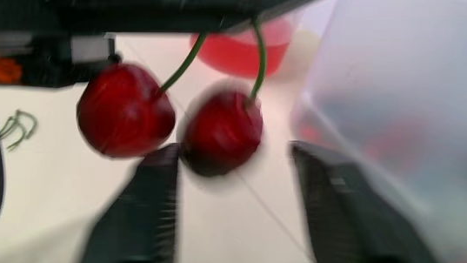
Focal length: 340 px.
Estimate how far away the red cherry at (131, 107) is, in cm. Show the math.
Real size ≈ 2.5 cm
Endpoints: (87, 141), (158, 88)
Size in the image = sqrt((158 - 87)^2 + (141 - 88)^2) = 89 px
Depth = focal length * real size / size in the image = 340 * 2.5 / 89 = 9.6 cm
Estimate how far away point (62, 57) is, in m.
0.104
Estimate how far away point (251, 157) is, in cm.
9.5
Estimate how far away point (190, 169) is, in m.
0.102
